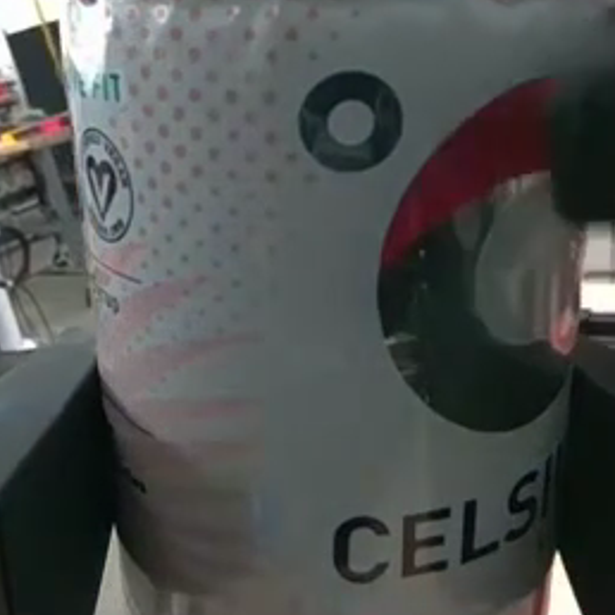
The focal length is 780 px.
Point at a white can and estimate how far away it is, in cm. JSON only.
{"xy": [318, 13], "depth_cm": 5.9}
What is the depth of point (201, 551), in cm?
7.4
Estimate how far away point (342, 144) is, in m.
0.062
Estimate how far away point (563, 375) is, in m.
0.075
